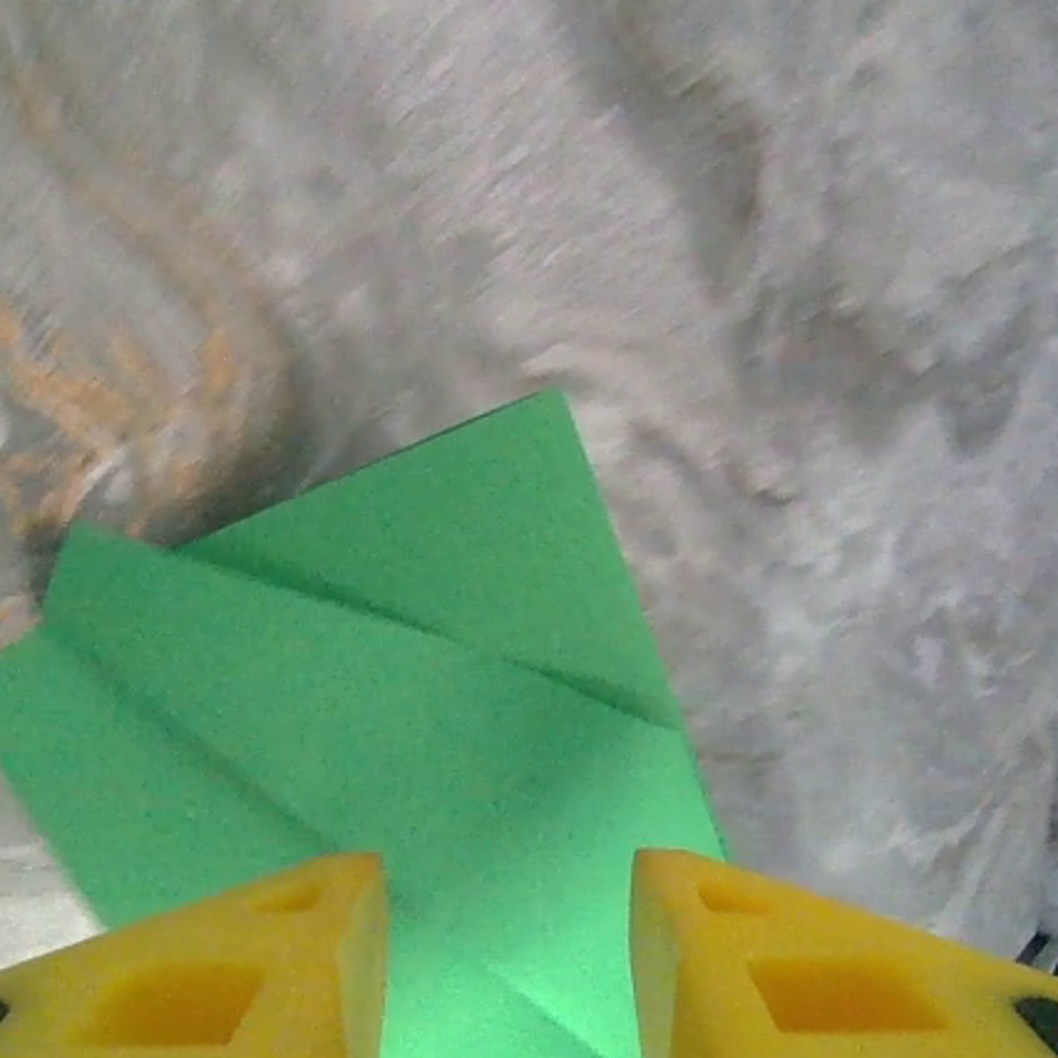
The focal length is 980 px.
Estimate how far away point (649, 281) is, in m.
0.218
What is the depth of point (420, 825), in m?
0.139
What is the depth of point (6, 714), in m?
0.125
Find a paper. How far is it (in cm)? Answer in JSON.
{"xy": [398, 664], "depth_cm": 13.7}
